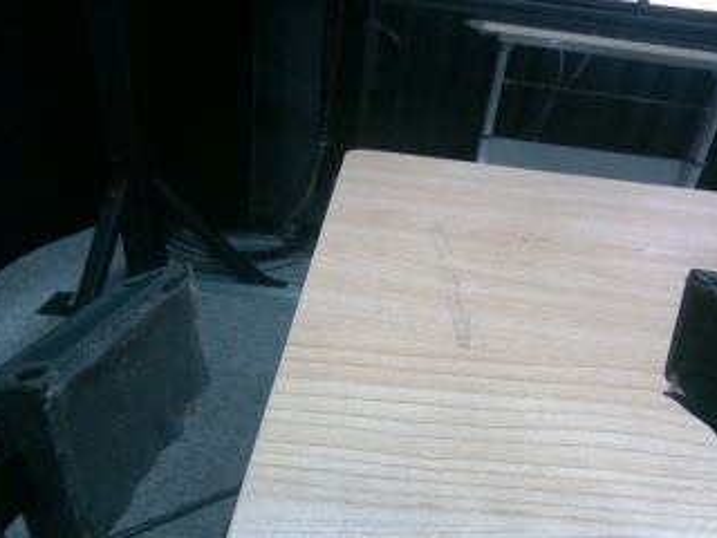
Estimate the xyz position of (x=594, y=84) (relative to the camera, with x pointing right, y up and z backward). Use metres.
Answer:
(0.575, 0.450, -1.142)

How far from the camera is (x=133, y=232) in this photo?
961 mm

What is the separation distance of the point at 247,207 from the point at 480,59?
0.731 m

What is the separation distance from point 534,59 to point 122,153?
36.49 inches

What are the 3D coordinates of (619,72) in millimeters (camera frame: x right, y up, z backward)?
(628, 472, -1125)

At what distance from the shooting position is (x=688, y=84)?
1.116 metres

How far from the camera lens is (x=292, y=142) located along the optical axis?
1.304 metres

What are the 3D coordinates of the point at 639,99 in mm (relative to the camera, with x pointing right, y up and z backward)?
(686, 413, -1137)

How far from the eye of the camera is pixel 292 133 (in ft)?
4.238

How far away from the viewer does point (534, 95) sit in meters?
1.172

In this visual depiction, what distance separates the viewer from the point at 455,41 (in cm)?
113.5

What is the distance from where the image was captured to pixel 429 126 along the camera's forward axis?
48.43 inches

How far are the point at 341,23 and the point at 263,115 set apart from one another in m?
0.302

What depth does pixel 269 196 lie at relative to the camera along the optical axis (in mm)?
1381

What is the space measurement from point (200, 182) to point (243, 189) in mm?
115

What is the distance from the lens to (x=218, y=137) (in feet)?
4.248

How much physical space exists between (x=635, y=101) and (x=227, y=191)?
108.4cm

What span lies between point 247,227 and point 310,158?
0.283 metres
